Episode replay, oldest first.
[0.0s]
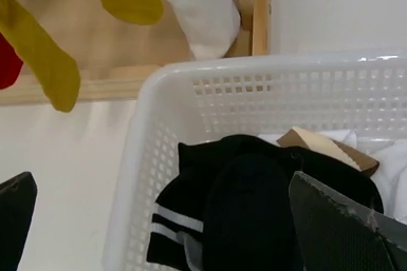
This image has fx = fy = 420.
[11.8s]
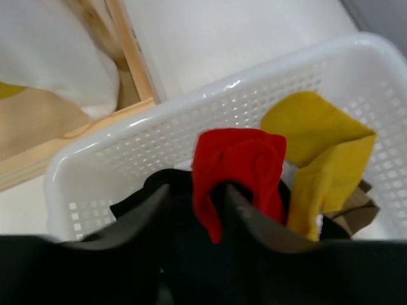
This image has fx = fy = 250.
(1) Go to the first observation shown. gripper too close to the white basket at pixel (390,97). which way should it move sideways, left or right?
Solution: left
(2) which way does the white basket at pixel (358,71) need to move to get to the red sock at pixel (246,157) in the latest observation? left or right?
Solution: left
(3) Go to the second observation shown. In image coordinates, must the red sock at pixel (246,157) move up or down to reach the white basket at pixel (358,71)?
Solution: up
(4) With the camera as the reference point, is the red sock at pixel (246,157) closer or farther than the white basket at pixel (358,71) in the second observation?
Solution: closer
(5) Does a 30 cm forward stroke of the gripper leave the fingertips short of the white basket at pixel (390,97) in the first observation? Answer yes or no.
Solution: No
